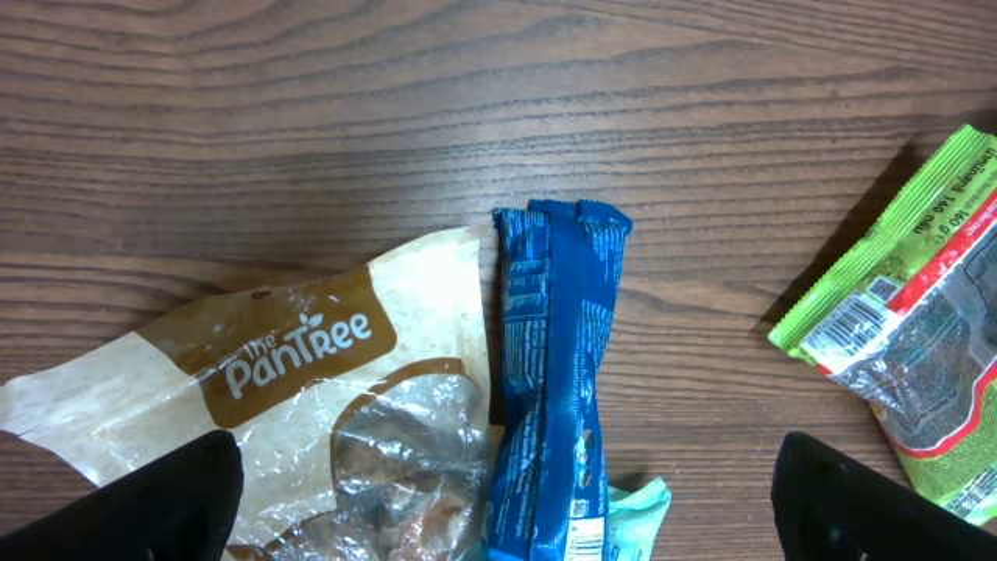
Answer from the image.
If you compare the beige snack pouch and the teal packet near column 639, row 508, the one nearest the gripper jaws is the beige snack pouch.
